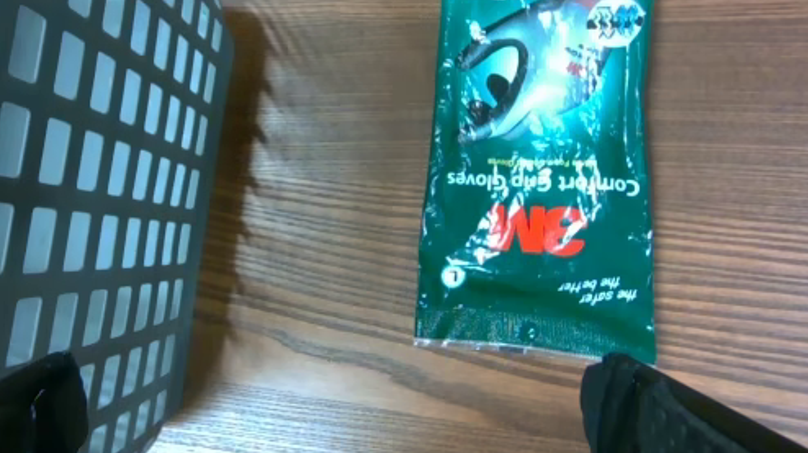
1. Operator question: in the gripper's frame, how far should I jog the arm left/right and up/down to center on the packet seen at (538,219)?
Right: 12.4 centimeters, down: 8.8 centimeters
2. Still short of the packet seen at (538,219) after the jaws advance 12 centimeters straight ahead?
Yes
